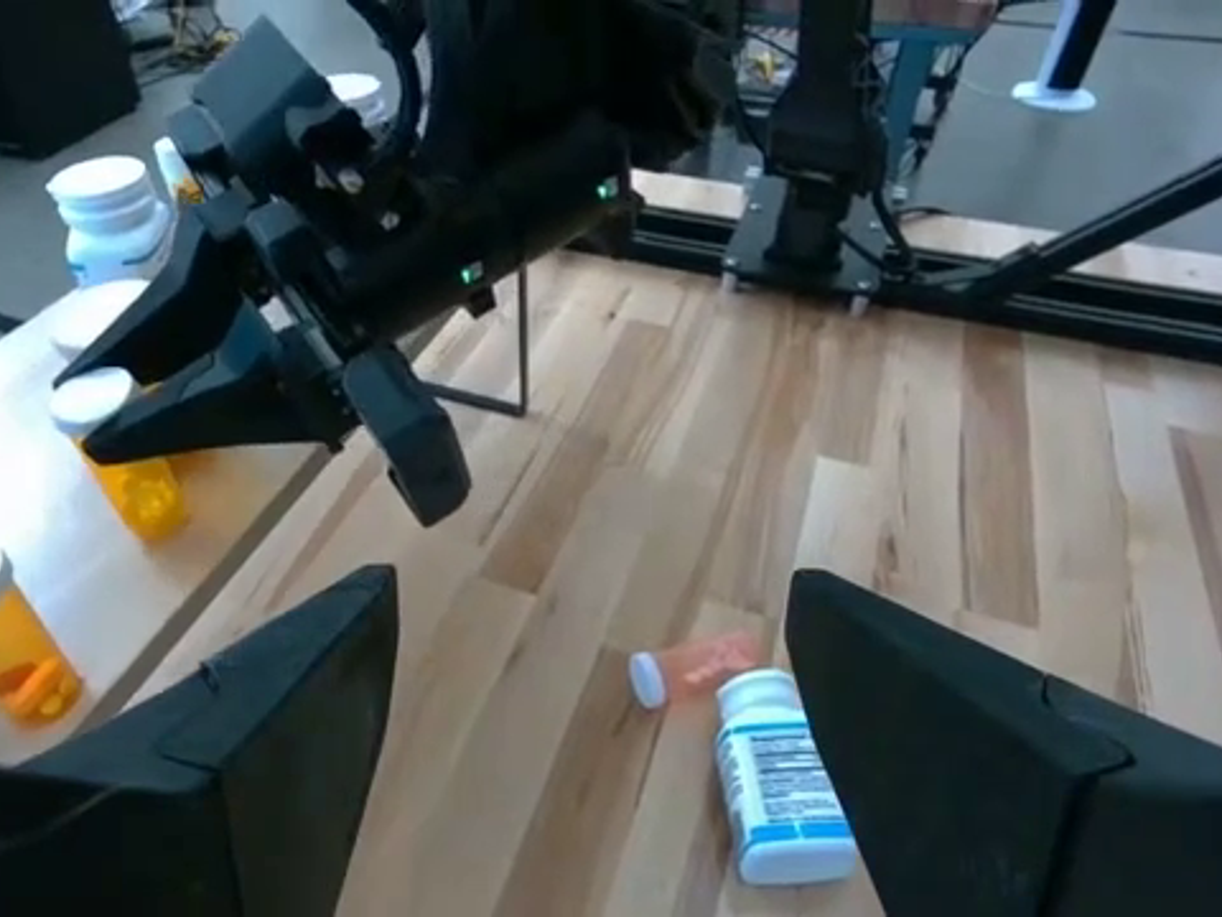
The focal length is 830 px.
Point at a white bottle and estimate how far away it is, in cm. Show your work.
Location: (113, 212)
Opposite edges: (70, 233), (165, 206)
Span in pixels = sqrt((165 - 70)**2 + (233 - 206)**2) = 99 px
Actual span ~ 4.2 cm
Distance from the camera = focal length * actual span / span in pixels = 830 * 4.2 / 99 = 35.2 cm
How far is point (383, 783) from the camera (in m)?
0.388
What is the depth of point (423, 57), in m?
0.230
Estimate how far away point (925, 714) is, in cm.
7.7
